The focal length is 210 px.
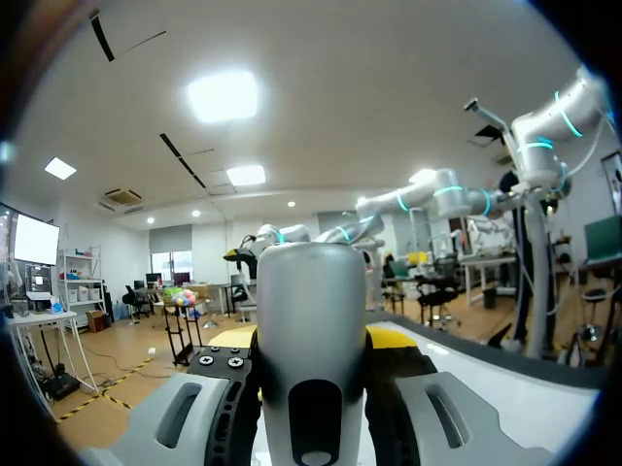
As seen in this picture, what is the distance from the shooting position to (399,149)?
2.90 metres

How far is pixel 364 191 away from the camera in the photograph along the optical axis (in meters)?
4.64

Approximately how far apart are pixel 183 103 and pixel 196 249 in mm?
4297

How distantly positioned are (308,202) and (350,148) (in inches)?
87.43

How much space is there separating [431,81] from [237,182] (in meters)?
3.31

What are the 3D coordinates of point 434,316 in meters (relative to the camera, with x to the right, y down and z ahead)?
(1.713, 1.109, 2.464)

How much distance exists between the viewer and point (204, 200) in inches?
147.93

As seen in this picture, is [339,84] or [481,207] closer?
[481,207]

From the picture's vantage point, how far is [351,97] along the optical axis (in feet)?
5.80

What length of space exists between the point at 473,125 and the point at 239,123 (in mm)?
3169

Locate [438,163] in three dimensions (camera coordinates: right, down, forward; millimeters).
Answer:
(2427, -1516, 3345)

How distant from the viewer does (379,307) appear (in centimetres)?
229.1

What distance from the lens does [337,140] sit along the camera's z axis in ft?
8.59

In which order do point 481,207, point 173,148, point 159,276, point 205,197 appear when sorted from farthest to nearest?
point 159,276 > point 205,197 > point 173,148 > point 481,207

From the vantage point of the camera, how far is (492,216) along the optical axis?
0.69m

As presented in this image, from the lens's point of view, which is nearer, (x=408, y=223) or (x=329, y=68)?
(x=329, y=68)

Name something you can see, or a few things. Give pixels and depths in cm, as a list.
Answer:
- probe (312, 320): 7.2 cm

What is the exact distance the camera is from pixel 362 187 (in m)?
4.50
